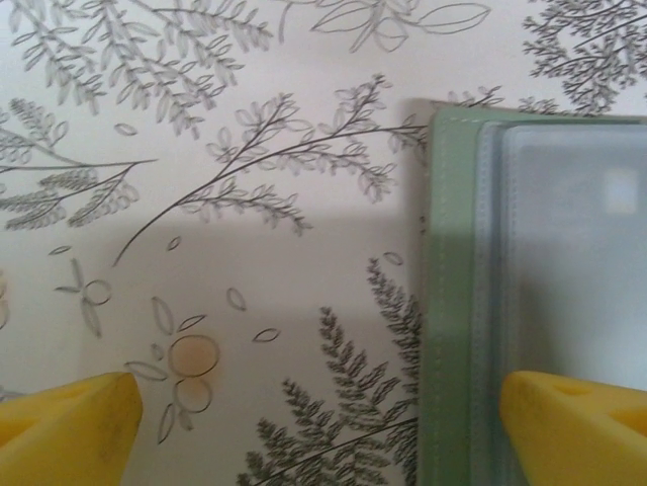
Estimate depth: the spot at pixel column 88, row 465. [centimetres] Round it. 7 centimetres
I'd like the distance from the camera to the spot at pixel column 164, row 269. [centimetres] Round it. 10 centimetres
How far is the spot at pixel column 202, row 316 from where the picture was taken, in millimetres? 103 millimetres
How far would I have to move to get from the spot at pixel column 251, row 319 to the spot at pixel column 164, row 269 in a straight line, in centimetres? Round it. 3 centimetres
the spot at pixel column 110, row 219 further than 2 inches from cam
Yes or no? yes
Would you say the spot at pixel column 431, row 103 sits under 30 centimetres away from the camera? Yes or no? yes
